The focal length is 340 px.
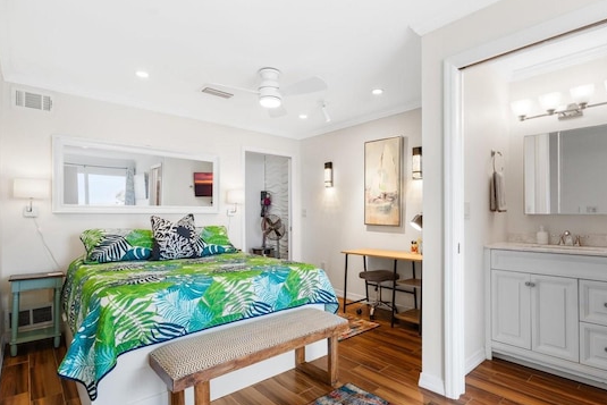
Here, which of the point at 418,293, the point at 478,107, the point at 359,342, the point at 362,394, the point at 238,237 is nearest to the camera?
the point at 362,394

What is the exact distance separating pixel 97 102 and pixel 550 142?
14.8 feet

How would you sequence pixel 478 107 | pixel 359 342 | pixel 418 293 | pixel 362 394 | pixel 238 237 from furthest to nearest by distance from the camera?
pixel 238 237 → pixel 418 293 → pixel 359 342 → pixel 478 107 → pixel 362 394

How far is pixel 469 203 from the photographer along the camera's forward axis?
8.53 feet

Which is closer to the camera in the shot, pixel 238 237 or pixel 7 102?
pixel 7 102

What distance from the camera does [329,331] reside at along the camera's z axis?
2368 mm

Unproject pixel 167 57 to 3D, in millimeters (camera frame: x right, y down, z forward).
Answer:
(-1121, -1203, 2980)

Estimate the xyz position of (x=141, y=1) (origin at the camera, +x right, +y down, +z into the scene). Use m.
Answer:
(-1.00, -1.24, 2.25)

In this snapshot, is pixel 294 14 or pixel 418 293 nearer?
pixel 294 14

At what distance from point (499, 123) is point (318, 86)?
1687mm

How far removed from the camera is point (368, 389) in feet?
7.62

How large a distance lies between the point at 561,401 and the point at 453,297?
3.20ft

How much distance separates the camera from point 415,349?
118 inches

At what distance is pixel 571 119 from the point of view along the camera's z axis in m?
2.80

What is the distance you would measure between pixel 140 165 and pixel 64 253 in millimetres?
1209

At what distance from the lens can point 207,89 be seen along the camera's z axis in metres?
3.63

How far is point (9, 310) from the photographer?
330 cm

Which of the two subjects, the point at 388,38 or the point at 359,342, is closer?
the point at 388,38

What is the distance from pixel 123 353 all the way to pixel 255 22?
2.24 meters

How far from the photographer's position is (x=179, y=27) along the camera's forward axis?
252 cm

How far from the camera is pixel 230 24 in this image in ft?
8.06

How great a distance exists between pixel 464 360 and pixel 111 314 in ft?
7.67

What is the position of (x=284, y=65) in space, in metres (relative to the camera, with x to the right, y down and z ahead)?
(-0.16, -1.20, 3.07)
